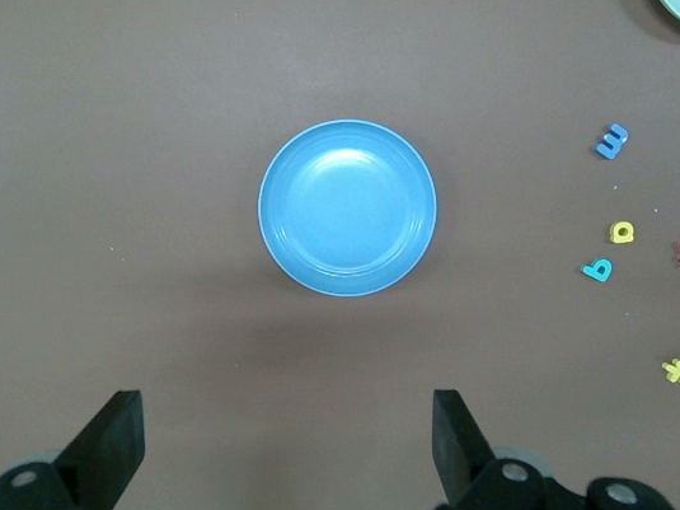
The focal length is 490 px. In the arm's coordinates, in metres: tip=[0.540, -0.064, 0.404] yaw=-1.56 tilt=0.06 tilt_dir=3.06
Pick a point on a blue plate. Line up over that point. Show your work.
Blue plate: at (346, 206)
Going straight down, the gripper lands at: (313, 217)
Gap right in the picture ≈ 0.037 m
Gap up in the picture ≈ 0.012 m
Picture right, in the arm's axes = (cos(yaw), sin(yaw)) = (cos(-1.56), sin(-1.56)) = (0.011, -1.000)
Picture up, in the arm's axes = (-sin(yaw), cos(yaw)) = (1.000, 0.011)
Move = gap right × picture right + gap up × picture up = 0.037 × (0.011, -1.000) + 0.012 × (1.000, 0.011) = (0.012, -0.037) m
Target = tip + move = (0.540, -0.064) + (0.012, -0.037) = (0.552, -0.101) m
Distance to move = √(0.012² + (-0.037)²) = 0.039 m
Lined up before the move (within 0.02 m)? 0.039 ≥ 0.02, so no
